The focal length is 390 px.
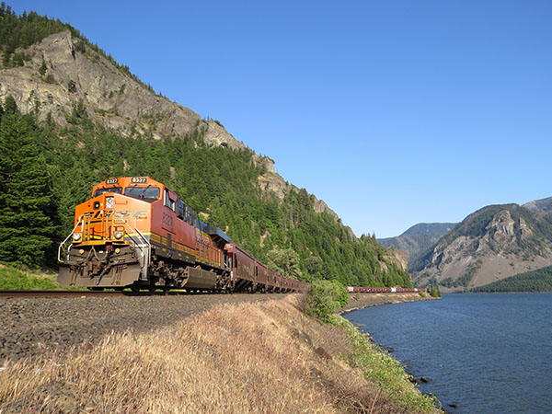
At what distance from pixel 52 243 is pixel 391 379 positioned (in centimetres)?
3767

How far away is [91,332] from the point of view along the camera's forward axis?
310 inches

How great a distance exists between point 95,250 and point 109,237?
2.70 ft

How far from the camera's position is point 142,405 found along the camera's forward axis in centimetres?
499

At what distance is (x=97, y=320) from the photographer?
9.62 meters

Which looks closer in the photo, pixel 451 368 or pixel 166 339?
pixel 166 339

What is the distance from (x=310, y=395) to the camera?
24.8 ft

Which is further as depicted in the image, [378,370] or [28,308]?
[378,370]

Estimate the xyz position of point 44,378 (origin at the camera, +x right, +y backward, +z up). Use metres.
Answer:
(-2.69, -4.61, -2.00)

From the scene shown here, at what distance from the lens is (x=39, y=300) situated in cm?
1195

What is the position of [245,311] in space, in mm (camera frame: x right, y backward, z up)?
(-1203, -15323, -4104)

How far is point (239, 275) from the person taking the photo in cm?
3521

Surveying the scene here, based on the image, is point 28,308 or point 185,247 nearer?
point 28,308

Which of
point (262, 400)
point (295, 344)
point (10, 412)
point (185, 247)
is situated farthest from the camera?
point (185, 247)

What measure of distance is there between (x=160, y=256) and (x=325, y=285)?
19.2 metres

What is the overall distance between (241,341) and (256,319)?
4033 millimetres

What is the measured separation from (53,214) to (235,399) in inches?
1747

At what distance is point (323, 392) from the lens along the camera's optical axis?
329 inches

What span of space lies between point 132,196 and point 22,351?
13429 mm

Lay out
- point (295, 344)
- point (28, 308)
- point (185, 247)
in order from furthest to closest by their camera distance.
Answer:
point (185, 247) > point (295, 344) > point (28, 308)

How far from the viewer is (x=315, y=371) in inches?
431

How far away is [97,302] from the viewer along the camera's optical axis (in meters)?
13.1

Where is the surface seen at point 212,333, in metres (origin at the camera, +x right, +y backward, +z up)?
(-1.58, -9.83, -3.18)
